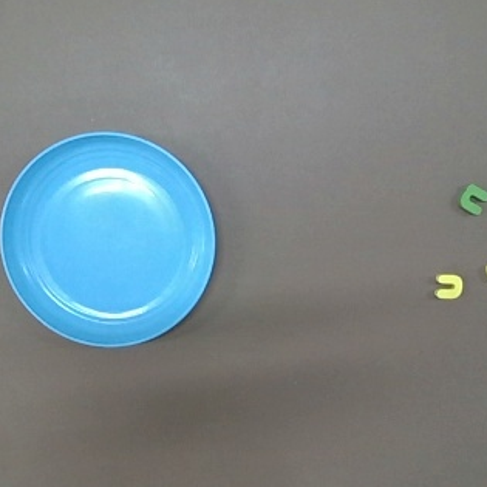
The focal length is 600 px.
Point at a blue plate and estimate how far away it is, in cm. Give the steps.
Pixel: (108, 238)
Edge pixels: (0, 240), (215, 240)
Apparent span = 215 - 0 = 215 px
True span ≈ 19.8 cm
Depth = focal length * true span / apparent span = 600 * 19.8 / 215 = 55.3 cm
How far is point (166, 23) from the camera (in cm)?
53.9
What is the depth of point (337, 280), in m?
0.579
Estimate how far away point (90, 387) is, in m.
0.597
